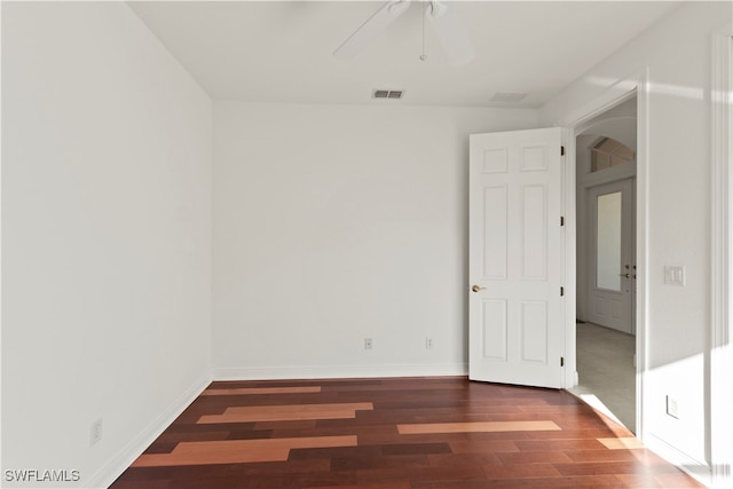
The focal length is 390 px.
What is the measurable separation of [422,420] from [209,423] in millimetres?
1558

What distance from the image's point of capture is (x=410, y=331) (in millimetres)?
3943

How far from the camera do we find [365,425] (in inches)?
110

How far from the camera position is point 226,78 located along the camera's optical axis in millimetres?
3299

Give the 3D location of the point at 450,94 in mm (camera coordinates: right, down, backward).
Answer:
(794, -1414, -3658)

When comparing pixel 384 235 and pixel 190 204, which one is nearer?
pixel 190 204

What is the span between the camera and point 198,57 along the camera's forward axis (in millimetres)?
2934

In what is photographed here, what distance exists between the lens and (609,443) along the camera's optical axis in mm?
2520

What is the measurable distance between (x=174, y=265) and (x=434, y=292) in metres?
2.41

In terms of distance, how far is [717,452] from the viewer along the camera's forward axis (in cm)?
203

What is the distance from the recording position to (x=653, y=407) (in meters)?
2.46

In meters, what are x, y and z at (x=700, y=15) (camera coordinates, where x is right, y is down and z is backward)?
(1.85, -1.27, -2.14)

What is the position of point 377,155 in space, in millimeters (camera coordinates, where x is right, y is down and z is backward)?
(110, -905, -3932)

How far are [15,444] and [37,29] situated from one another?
1.69 metres

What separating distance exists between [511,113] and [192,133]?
3111 mm

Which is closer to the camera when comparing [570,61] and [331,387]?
[570,61]

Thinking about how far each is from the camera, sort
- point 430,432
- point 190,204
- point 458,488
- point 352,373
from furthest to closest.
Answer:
point 352,373
point 190,204
point 430,432
point 458,488

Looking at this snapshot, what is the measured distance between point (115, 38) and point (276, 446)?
8.56ft

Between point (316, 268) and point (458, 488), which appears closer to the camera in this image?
point (458, 488)

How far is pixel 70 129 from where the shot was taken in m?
1.83

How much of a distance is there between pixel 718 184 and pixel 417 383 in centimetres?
270

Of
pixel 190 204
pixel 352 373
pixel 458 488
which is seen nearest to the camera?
pixel 458 488

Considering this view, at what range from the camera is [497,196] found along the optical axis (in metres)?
3.71
